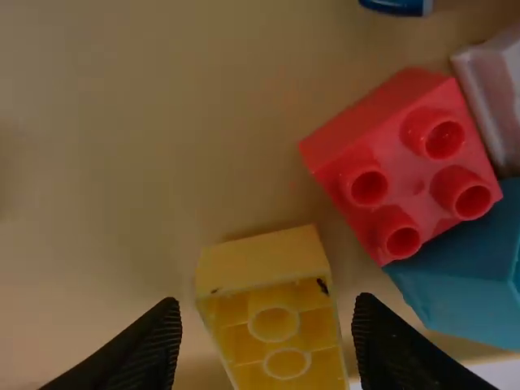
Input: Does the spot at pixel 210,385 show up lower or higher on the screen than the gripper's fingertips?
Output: The spot at pixel 210,385 is lower in the photo.
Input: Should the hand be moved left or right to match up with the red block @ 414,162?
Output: The red block @ 414,162? right.
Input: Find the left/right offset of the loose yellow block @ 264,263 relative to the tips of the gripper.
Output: It comes to 1 millimeter to the left.
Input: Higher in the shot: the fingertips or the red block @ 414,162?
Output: The red block @ 414,162 is higher in the shot.
